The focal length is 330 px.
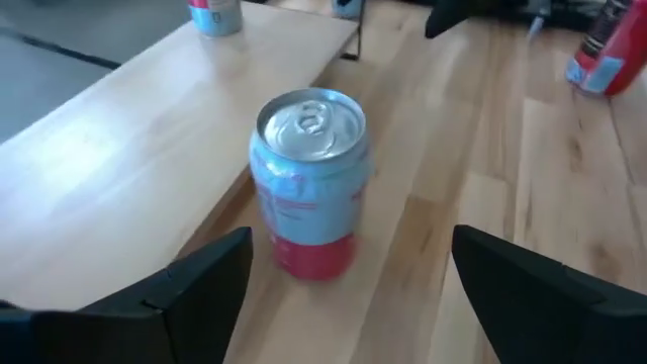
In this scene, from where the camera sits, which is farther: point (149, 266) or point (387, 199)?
point (387, 199)

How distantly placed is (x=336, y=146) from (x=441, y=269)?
0.478ft

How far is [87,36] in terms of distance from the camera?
2254mm

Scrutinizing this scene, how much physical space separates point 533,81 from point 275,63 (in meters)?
0.314

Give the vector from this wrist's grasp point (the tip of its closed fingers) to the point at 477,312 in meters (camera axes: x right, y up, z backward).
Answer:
(0.033, -0.017, 0.017)

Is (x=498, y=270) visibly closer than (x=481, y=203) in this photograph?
Yes

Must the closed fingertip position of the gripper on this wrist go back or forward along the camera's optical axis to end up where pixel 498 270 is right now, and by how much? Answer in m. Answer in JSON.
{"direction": "back", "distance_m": 0.027}

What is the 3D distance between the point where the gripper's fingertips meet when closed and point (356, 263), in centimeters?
14.3

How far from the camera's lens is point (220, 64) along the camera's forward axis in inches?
13.32

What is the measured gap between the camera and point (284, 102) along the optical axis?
6.82 inches

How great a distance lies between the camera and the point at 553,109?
0.365m

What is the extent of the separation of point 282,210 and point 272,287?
0.091m

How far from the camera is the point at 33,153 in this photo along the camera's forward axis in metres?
0.257

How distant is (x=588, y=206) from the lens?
0.279 m

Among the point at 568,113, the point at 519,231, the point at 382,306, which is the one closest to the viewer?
the point at 382,306

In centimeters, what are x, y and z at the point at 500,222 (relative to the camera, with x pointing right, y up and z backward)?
(14.4, -3.1, -26.9)

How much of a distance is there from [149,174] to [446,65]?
1.216 feet

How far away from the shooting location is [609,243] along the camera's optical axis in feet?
0.842

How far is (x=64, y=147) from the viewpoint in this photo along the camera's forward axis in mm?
261

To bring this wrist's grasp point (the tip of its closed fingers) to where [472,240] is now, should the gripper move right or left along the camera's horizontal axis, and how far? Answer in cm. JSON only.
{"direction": "right", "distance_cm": 3.2}

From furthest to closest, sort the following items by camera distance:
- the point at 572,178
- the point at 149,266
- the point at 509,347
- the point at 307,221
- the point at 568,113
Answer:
the point at 568,113 > the point at 572,178 > the point at 149,266 > the point at 307,221 > the point at 509,347

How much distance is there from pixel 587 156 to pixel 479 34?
251 millimetres

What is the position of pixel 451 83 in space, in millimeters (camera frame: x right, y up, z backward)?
(153, 124, -398)

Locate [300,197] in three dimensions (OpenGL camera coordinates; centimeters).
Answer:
(-1.2, -0.6, -15.6)

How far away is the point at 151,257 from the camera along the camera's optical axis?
0.658 feet

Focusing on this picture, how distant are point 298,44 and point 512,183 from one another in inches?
10.25

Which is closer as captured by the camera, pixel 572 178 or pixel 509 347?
pixel 509 347
